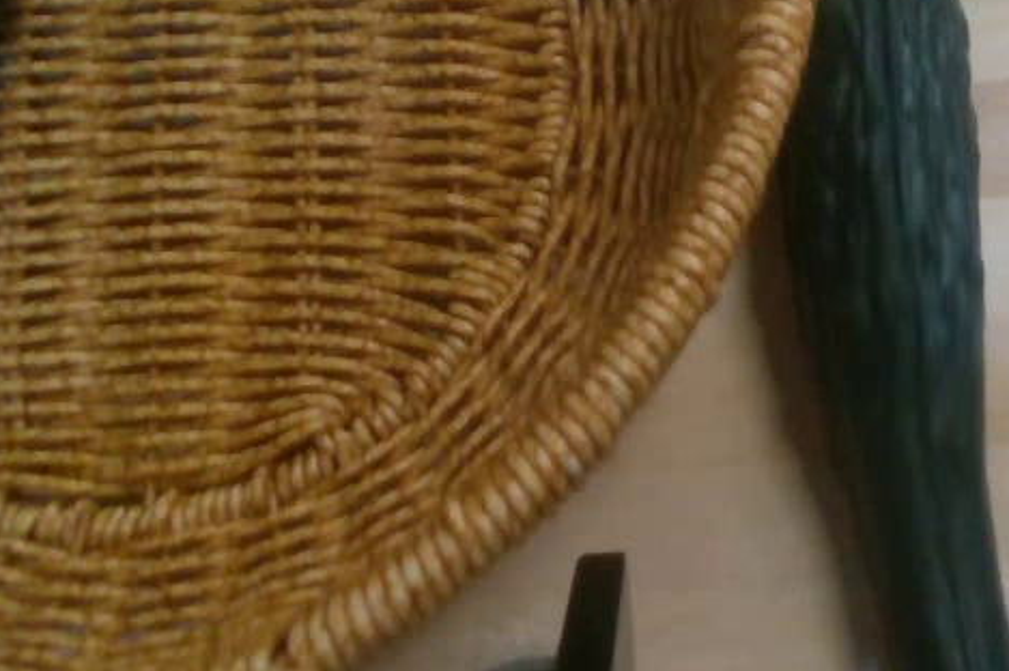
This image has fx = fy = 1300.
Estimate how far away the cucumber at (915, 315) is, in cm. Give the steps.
Physical span ≈ 3.1 cm
Edge pixels: (801, 325), (981, 310)
Apparent span = sqrt((981 - 801)^2 + (325 - 310)^2) = 181 px
Distance from the camera = focal length * physical span / apparent span = 1300 * 3.1 / 181 = 22.3 cm
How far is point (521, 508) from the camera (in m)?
0.166
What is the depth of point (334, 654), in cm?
16.5
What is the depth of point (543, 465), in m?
0.167
